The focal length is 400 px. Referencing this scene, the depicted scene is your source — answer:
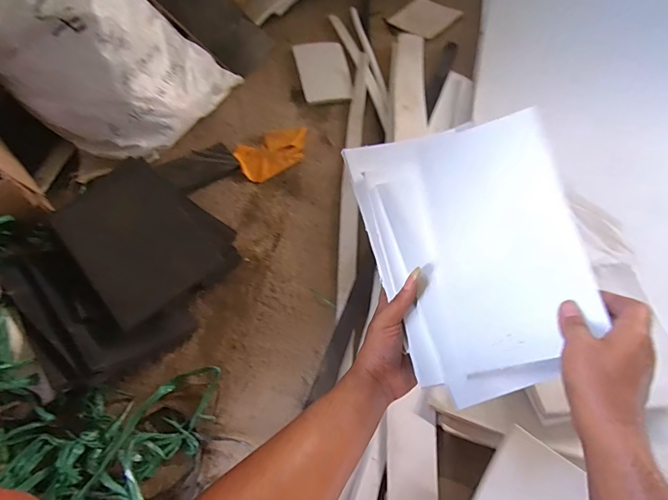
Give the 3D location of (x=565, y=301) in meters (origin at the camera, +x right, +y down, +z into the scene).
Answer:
(0.234, 0.052, 0.410)

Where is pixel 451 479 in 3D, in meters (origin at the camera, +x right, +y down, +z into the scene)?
(0.180, 0.354, 0.619)

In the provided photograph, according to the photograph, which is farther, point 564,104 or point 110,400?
point 564,104

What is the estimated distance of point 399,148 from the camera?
19.82 inches

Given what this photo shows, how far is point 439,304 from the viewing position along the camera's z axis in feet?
1.491

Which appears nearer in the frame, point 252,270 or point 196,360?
point 196,360

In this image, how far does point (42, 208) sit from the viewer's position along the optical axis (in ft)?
2.507

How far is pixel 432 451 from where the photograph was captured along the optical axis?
2.065 feet

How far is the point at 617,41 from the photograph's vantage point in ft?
4.115

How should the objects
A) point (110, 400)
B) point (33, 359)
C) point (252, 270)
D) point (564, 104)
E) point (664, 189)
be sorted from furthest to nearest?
1. point (564, 104)
2. point (664, 189)
3. point (252, 270)
4. point (110, 400)
5. point (33, 359)

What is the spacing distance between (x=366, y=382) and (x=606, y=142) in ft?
3.506

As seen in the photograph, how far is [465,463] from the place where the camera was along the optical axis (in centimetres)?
62.8

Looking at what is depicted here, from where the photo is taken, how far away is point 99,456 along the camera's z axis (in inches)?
23.73

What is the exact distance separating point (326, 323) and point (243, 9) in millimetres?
1022

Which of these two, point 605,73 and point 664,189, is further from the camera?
point 605,73

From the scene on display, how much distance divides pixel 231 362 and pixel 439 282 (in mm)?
445

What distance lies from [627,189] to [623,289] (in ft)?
1.286

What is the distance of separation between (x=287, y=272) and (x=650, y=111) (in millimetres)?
1097

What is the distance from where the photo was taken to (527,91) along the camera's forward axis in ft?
4.004

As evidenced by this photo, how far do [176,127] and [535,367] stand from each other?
880mm

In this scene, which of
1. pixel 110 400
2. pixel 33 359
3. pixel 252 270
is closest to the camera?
pixel 33 359

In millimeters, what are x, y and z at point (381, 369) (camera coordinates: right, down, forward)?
(51, 130, 435)

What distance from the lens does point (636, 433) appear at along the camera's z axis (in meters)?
0.313
